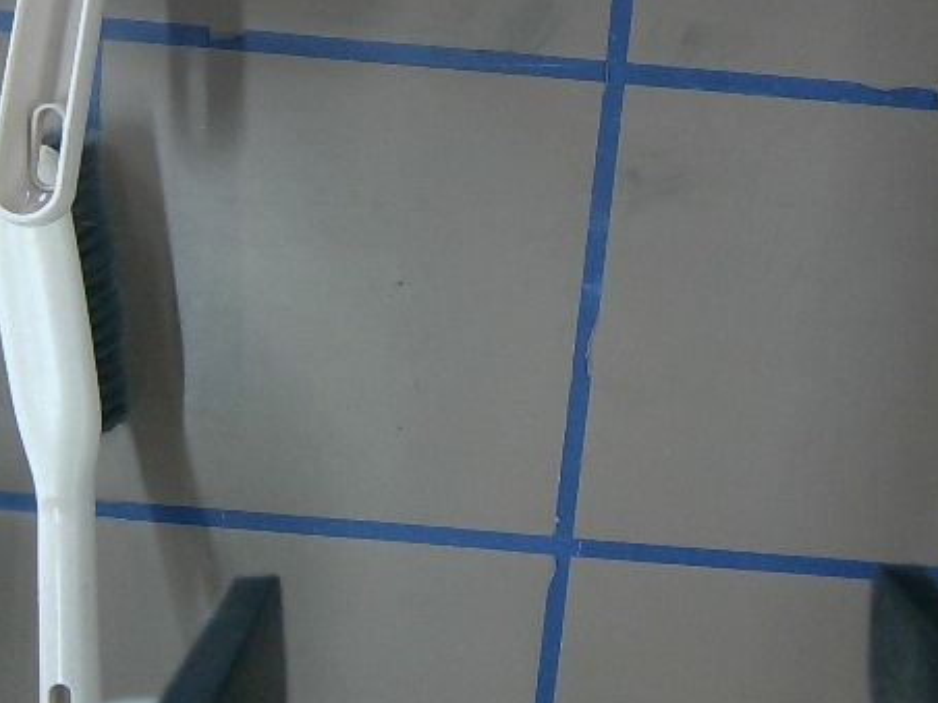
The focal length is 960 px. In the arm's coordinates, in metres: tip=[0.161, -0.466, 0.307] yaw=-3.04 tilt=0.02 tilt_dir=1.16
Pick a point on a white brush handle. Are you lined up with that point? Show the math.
White brush handle: pixel (32, 256)
Spot straight below the gripper: (533, 295)
Error right in the picture: about -0.213 m
Error up in the picture: about 0.030 m
Picture right, in the arm's axes = (cos(yaw), sin(yaw)) = (cos(-3.04), sin(-3.04)) = (-0.995, -0.101)
Picture up, in the arm's axes = (-sin(yaw), cos(yaw)) = (0.101, -0.995)
Move = error right * picture right + error up * picture up = -0.213 * (-0.995, -0.101) + 0.030 * (0.101, -0.995) = (0.215, -0.008) m
New position = tip + move = (0.161, -0.466) + (0.215, -0.008) = (0.376, -0.474) m
Length of the move = sqrt(0.215^2 + (-0.008)^2) = 0.215 m
Lined up (within 0.02 m)? 0.215 >= 0.02, so no
